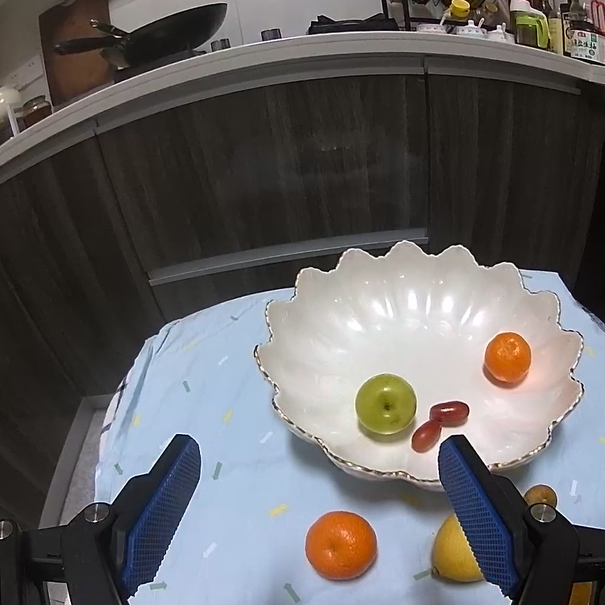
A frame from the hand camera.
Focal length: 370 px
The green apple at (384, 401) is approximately 46 mm in width.
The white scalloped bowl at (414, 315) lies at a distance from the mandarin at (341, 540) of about 260 mm.
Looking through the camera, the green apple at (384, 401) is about 264 mm away.
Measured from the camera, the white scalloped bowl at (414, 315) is 392 mm away.
